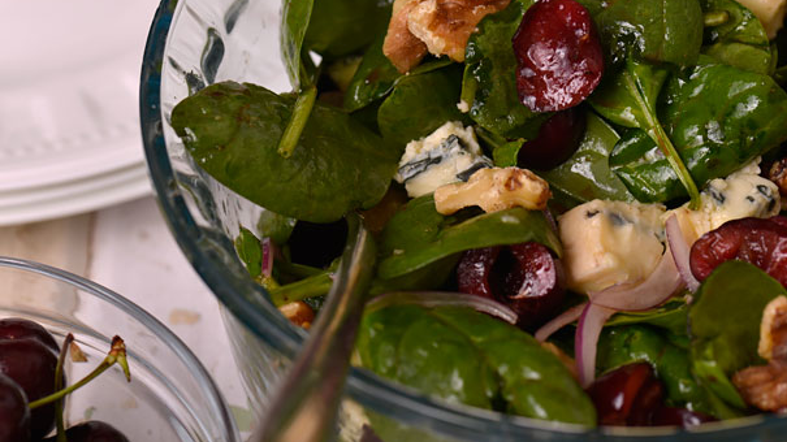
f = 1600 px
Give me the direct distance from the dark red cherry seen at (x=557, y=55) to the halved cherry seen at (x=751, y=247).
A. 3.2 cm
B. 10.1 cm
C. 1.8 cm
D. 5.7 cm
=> D
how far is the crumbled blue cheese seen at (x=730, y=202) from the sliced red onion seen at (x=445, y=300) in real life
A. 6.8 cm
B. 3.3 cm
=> A
